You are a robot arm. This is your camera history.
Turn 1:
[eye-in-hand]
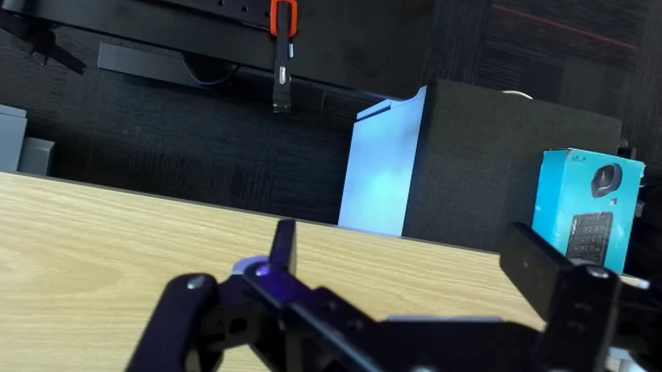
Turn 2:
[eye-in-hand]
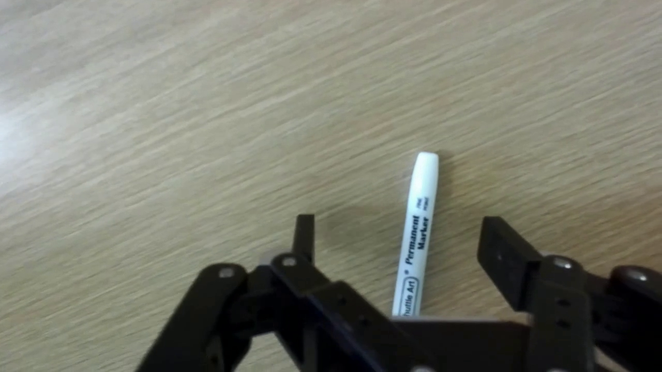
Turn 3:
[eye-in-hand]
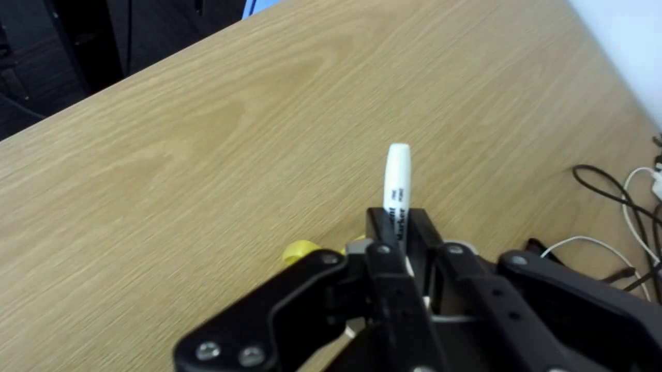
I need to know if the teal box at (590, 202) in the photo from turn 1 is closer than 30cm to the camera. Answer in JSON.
{"estimate": false}
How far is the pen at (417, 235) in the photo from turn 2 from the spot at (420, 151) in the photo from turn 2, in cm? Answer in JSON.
{"estimate_cm": 3.7}
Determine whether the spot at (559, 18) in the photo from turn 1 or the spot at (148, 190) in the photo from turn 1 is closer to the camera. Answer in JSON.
{"estimate": "spot at (148, 190) in the photo from turn 1"}
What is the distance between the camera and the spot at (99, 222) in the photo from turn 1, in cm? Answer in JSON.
{"estimate_cm": 39.1}
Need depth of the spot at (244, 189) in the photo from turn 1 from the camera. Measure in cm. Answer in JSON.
{"estimate_cm": 119.4}
